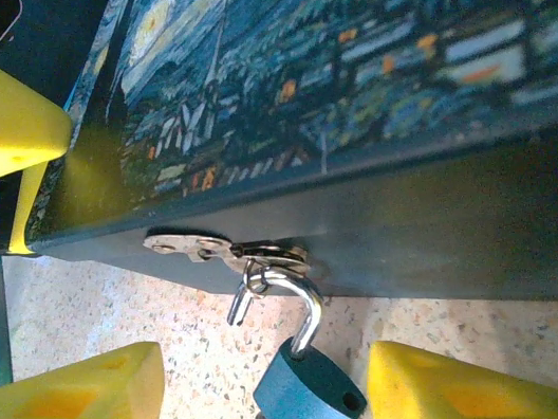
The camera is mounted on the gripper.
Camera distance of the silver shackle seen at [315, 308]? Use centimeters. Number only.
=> 9.4
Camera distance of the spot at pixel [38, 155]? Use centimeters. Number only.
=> 12.6
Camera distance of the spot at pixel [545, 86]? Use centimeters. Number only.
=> 3.2
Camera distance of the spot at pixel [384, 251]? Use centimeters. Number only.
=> 7.3
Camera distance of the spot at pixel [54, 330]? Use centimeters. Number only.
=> 28.4
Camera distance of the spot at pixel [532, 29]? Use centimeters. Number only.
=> 3.4
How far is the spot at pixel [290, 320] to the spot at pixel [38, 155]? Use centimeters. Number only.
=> 9.7
